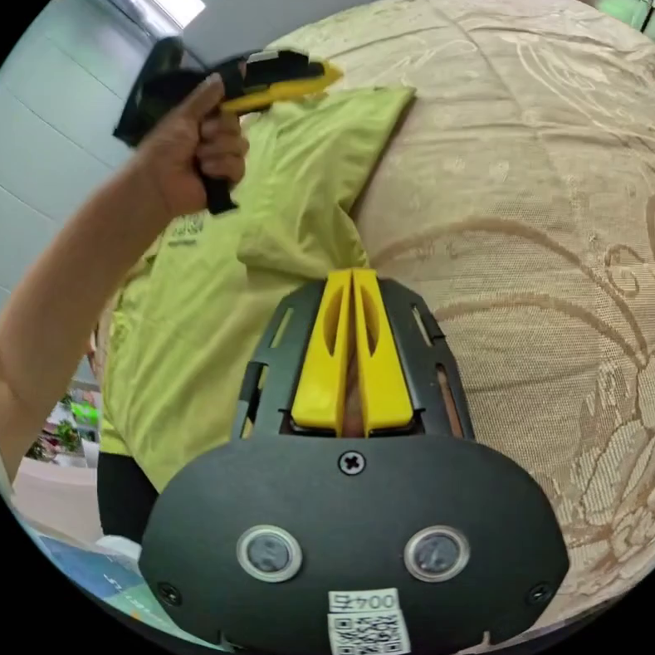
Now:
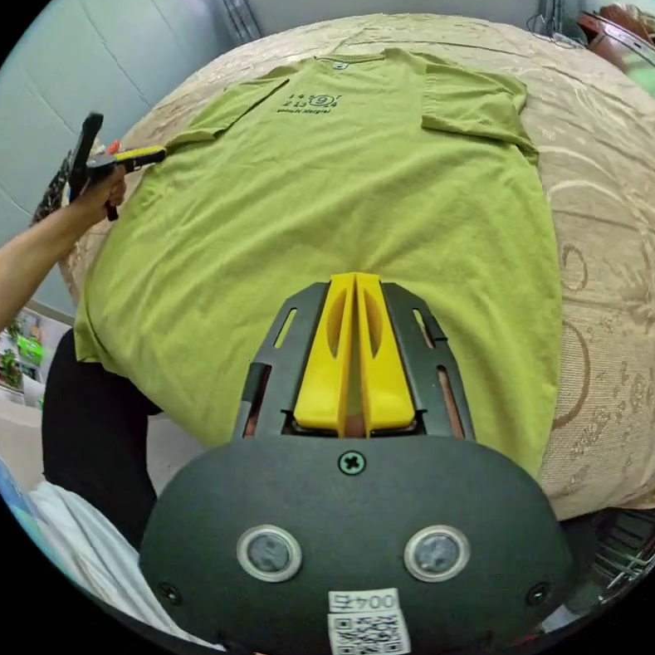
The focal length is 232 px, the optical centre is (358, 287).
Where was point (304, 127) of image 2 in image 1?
[177, 275]
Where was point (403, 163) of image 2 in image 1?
[216, 338]
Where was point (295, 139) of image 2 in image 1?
[172, 295]
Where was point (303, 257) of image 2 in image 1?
[175, 433]
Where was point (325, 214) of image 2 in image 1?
[180, 397]
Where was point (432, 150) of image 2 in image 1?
[237, 314]
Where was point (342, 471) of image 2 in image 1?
on the gripper
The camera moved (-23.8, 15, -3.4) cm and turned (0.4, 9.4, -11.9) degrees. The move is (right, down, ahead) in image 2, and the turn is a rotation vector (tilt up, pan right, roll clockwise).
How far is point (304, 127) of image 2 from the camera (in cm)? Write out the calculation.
Same point in image 1: (177, 275)
Lens distortion: too large to triangulate
Depth ≈ 28.2 cm
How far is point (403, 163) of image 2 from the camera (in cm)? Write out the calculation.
Same point in image 1: (216, 338)
Lens distortion: too large to triangulate
Depth ≈ 22.1 cm
